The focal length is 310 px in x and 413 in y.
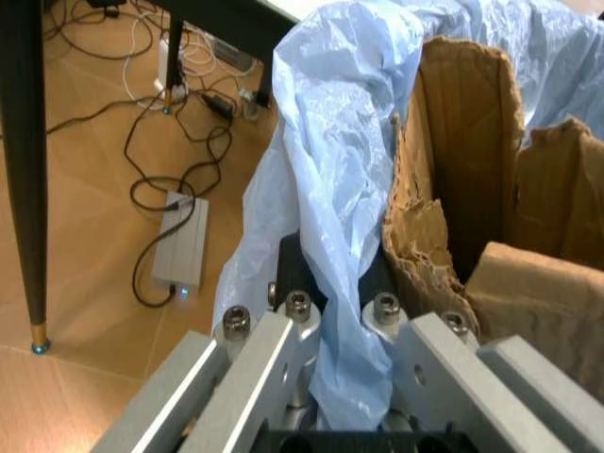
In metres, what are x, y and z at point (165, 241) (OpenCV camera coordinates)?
(-0.404, 0.028, 0.920)

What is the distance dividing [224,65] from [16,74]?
4.040 feet

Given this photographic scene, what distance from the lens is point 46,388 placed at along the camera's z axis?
0.688 meters

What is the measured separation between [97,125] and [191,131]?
1.036 feet

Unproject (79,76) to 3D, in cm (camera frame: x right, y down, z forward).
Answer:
(-82.3, -42.6, 113.4)

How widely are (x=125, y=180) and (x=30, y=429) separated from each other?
56.9 centimetres

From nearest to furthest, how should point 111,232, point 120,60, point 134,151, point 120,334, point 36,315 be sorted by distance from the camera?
1. point 36,315
2. point 120,334
3. point 111,232
4. point 134,151
5. point 120,60

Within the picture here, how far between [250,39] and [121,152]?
3.188 feet

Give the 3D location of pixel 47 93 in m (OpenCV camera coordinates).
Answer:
(-0.873, -0.350, 1.050)

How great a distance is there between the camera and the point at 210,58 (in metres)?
1.489

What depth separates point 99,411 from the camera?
0.705 meters

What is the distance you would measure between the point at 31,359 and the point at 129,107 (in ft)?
2.398

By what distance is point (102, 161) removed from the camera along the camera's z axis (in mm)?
1008

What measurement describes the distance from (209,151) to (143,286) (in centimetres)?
49.2

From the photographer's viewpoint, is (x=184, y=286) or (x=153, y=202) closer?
(x=184, y=286)

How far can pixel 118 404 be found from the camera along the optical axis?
28.33 inches

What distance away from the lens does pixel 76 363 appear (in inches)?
28.74

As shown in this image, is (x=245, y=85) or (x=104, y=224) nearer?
(x=104, y=224)

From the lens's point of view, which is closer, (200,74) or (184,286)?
(184,286)

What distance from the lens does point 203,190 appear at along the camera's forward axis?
1.108 meters

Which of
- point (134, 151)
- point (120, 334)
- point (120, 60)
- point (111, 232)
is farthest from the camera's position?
point (120, 60)

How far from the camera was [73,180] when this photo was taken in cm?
94.0

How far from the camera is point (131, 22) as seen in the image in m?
1.390
